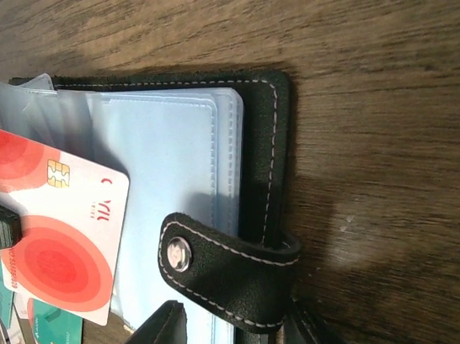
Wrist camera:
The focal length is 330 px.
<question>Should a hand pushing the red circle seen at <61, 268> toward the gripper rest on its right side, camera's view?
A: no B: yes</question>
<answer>A</answer>
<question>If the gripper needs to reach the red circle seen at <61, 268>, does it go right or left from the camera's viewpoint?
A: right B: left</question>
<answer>B</answer>
